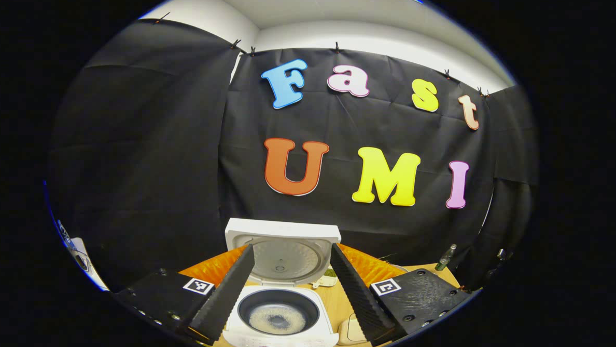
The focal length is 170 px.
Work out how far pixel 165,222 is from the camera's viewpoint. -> 19.6 inches.
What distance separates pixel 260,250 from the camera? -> 11.1 inches.
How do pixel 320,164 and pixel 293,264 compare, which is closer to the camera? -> Pixel 293,264.
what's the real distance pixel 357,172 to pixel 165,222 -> 36.8 inches.
